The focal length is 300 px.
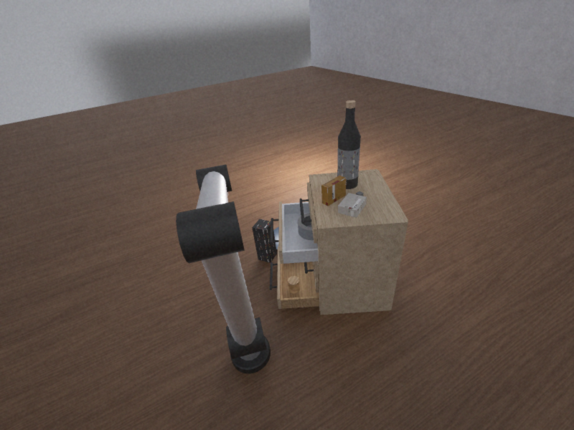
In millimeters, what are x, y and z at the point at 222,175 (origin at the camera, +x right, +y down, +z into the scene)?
(-237, -145, 1082)

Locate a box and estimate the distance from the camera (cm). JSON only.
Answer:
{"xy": [263, 241], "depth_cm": 134.5}

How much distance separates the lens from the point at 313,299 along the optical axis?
114.9cm

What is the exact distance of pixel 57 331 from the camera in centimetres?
119.8

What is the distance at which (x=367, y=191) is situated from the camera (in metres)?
1.062

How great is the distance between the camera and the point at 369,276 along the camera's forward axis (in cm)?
103.7

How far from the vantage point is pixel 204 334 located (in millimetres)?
1132

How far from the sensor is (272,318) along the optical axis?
45.82 inches

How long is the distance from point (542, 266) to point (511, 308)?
0.311 m

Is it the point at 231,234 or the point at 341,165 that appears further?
the point at 341,165

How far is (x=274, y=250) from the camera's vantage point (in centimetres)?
142.8

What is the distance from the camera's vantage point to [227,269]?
0.648 meters

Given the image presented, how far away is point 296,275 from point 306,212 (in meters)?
0.285

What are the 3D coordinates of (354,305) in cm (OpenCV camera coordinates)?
(25.8, 34.6, 112.9)

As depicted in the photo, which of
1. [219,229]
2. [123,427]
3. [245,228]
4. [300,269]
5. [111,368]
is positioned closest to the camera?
[219,229]

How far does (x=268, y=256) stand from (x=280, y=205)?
0.985 ft

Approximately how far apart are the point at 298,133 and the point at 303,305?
77.45 inches

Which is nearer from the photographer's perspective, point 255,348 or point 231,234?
point 231,234

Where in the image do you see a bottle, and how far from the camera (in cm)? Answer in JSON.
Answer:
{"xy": [349, 147], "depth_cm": 99.3}
